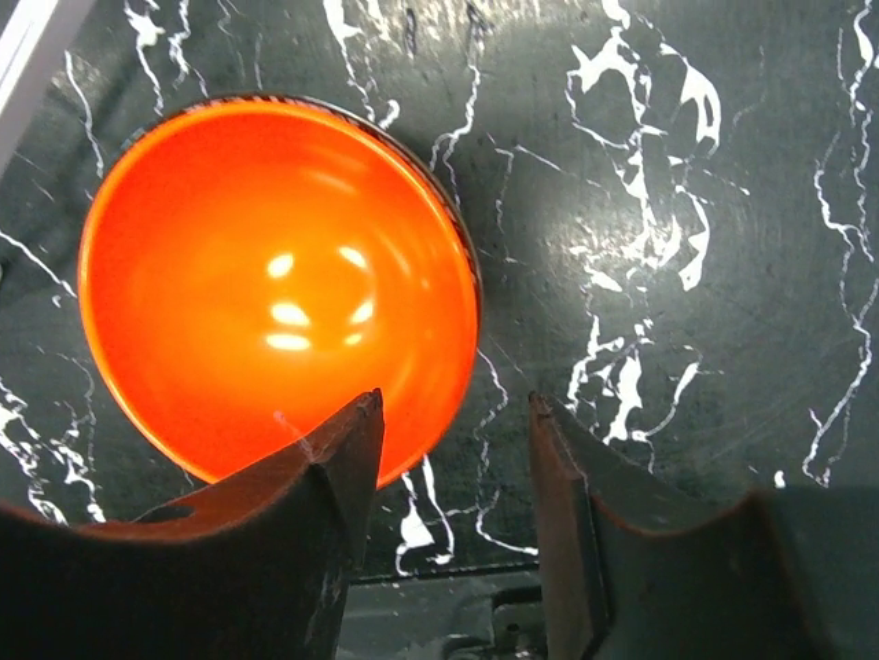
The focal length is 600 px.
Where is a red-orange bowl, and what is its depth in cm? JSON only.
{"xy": [278, 275], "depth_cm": 19.1}
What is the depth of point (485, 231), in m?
0.22
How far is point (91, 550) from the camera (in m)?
0.04
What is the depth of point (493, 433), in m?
0.26
